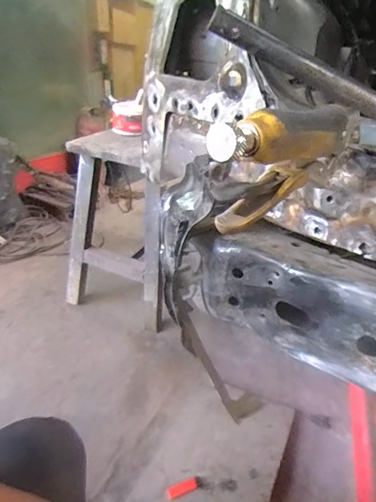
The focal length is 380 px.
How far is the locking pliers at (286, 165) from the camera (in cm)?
25.0
